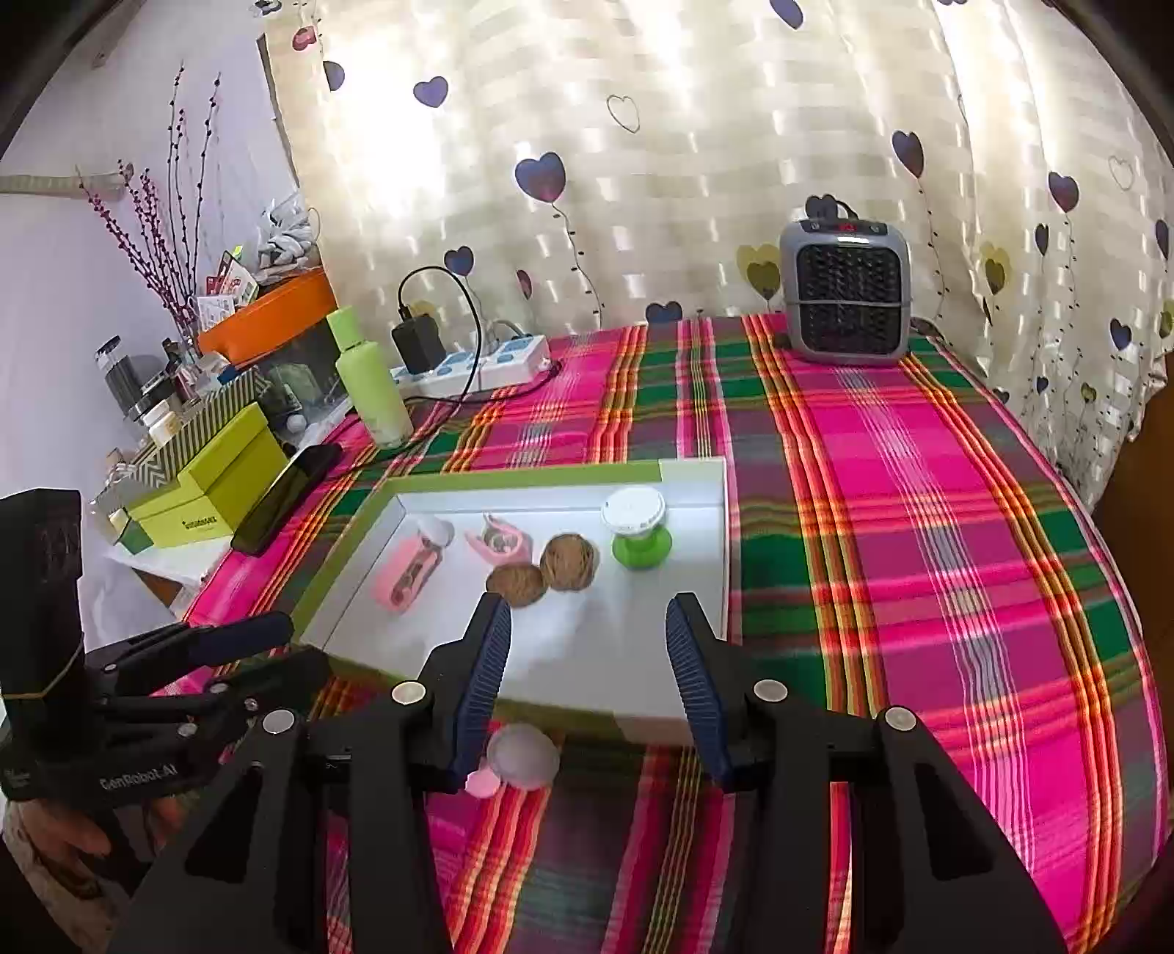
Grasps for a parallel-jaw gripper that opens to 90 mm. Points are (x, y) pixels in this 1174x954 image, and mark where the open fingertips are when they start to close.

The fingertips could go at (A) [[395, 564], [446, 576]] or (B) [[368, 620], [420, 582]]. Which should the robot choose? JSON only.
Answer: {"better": "A", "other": "finger_hits_object"}

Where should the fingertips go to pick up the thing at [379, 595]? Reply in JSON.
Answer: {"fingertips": [[371, 596], [459, 550]]}

